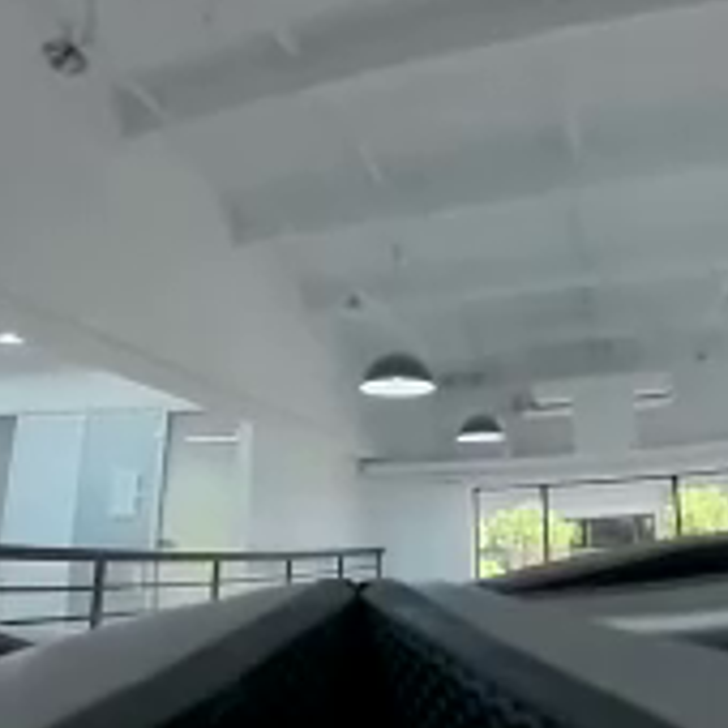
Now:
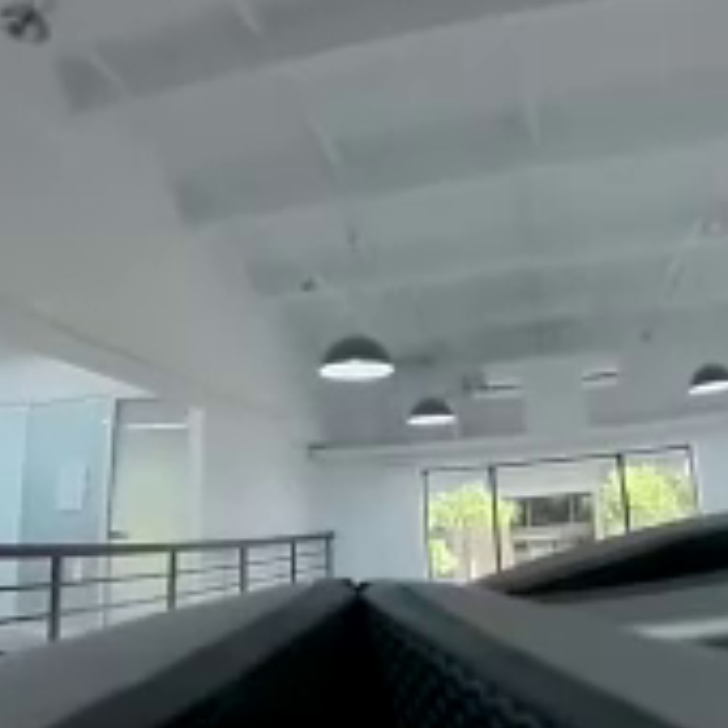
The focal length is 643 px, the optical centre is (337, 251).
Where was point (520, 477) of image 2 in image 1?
[574, 497]
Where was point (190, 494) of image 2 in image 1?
[239, 505]
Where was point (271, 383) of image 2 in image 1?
[320, 398]
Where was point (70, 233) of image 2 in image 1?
[119, 251]
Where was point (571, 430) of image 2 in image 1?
[622, 450]
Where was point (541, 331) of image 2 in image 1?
[592, 350]
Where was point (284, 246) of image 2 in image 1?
[332, 263]
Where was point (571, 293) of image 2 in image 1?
[622, 311]
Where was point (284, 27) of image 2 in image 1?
[321, 51]
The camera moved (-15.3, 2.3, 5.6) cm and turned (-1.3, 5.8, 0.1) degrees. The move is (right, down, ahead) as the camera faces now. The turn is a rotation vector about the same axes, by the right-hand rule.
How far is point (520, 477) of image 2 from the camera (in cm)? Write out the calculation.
In image 1: (574, 497)
Lens distortion: too large to triangulate
Depth by eye ~ 585.9 cm
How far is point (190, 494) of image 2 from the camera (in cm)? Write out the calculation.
In image 1: (239, 505)
Lens distortion: too large to triangulate
Depth by eye ~ 509.3 cm
